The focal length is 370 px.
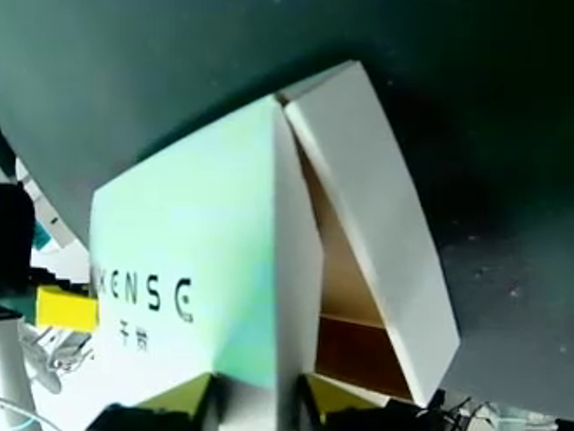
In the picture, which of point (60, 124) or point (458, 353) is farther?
point (60, 124)

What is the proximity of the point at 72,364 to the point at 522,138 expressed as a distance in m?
1.916

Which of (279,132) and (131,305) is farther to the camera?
(131,305)

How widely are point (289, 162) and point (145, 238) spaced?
0.091 m

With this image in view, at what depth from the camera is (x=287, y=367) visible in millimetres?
102

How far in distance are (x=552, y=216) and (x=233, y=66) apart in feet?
0.433

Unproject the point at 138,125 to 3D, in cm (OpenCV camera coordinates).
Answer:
(-9.5, -5.9, 21.8)

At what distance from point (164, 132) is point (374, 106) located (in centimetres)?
13.9

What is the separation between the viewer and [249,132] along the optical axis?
105 millimetres

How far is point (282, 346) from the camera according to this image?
99 mm

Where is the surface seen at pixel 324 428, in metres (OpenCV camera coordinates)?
(0.011, 0.053, 0.080)

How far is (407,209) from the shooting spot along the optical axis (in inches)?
4.81

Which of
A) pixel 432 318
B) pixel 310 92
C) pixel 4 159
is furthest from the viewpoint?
pixel 4 159

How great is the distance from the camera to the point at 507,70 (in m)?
0.082

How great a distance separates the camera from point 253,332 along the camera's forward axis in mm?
101

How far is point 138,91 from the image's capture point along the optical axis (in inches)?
7.56

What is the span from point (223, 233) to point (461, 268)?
3.79 inches

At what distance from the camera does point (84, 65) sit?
208 mm

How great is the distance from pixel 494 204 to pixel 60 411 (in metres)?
3.437

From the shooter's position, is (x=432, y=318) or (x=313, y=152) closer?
(x=313, y=152)

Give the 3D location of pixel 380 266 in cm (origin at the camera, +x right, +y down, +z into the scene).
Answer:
(3.0, 1.6, 11.2)

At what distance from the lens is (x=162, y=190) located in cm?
14.6

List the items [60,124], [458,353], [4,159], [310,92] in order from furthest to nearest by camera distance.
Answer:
[4,159] → [60,124] → [458,353] → [310,92]
